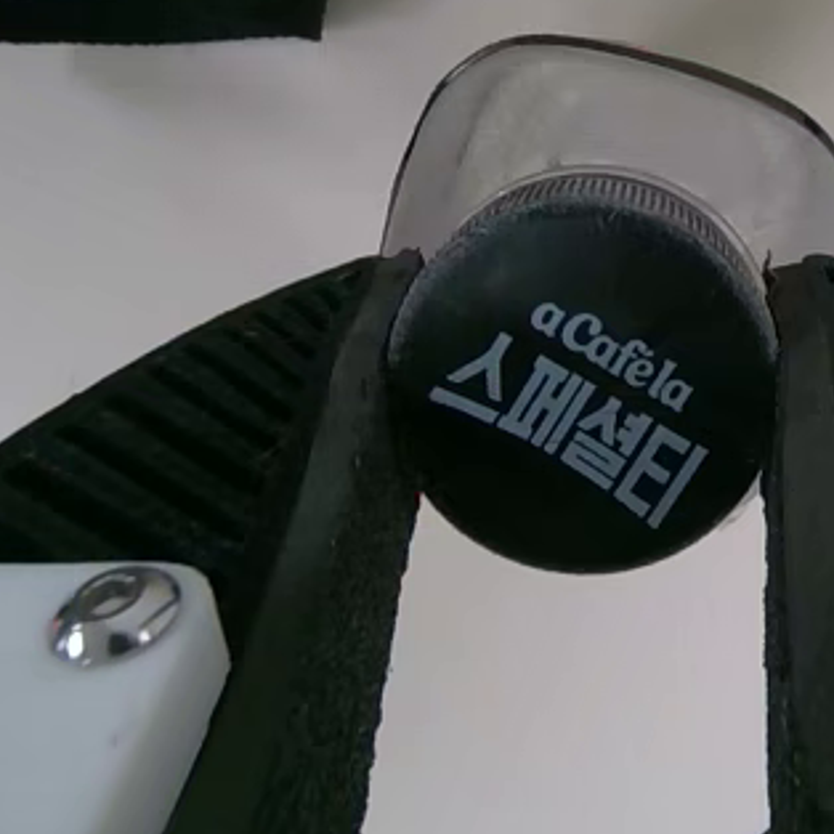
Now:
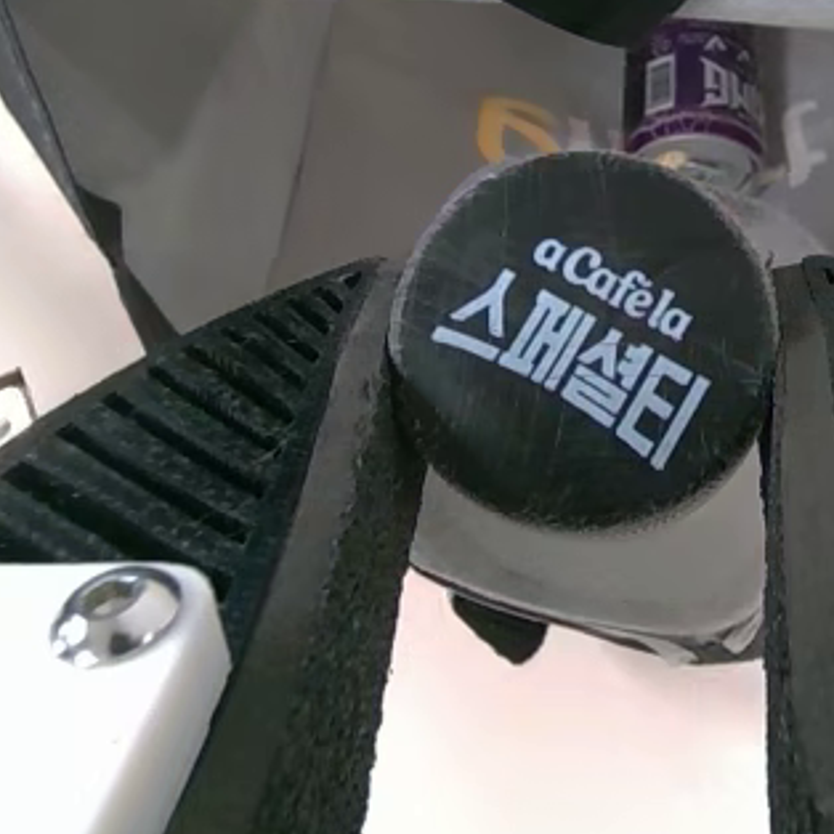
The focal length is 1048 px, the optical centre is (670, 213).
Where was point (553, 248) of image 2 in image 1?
moved
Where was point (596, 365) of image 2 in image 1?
moved
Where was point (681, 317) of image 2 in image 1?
moved
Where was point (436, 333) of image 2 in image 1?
moved
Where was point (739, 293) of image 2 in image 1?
moved
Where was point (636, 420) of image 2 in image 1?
moved
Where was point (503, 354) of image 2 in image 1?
moved
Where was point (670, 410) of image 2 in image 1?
moved
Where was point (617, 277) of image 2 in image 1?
moved
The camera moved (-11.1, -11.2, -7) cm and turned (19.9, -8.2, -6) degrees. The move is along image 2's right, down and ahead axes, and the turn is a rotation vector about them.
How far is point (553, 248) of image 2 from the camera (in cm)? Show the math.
Same point in image 1: it moved, so can't triangulate
Depth by eye ≈ 10.1 cm
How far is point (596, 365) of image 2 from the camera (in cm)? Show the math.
Same point in image 1: it moved, so can't triangulate
Depth by eye ≈ 9.8 cm
